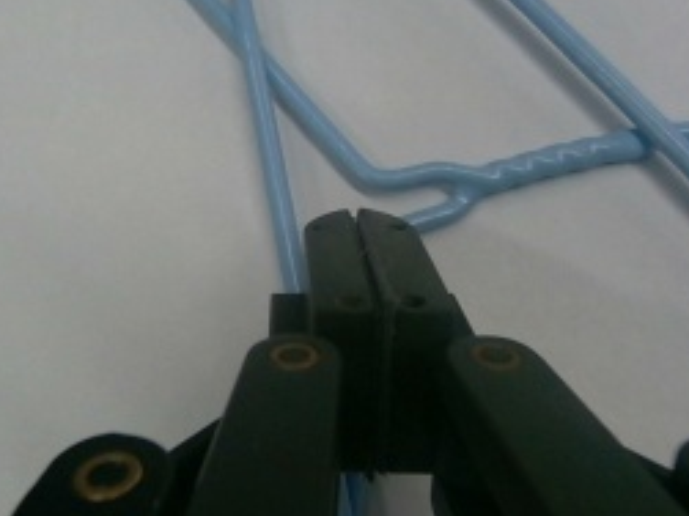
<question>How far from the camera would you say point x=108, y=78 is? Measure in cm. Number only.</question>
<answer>13.7</answer>
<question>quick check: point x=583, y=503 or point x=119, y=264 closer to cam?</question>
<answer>point x=583, y=503</answer>
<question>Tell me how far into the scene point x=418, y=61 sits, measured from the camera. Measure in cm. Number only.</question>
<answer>12.8</answer>
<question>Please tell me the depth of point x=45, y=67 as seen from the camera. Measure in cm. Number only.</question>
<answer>14.0</answer>
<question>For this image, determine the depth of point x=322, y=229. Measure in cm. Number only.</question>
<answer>9.3</answer>
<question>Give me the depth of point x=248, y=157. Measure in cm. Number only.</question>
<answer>12.8</answer>
